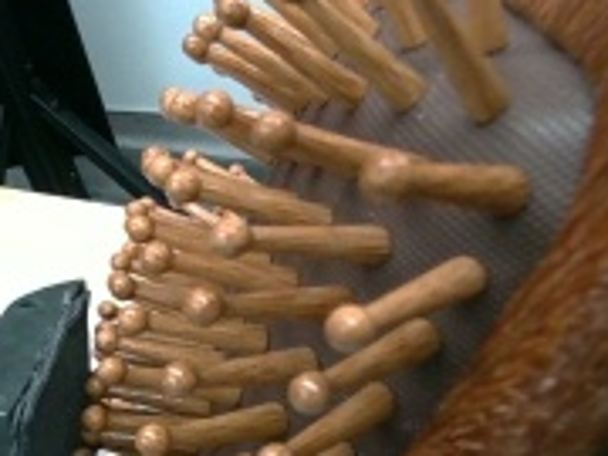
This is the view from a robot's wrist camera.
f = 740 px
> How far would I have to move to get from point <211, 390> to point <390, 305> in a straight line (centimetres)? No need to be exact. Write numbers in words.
three centimetres
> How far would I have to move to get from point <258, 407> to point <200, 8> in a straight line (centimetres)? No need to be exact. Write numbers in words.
one hundred forty-eight centimetres
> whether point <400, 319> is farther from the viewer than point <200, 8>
no
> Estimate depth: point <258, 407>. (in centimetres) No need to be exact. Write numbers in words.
nine centimetres
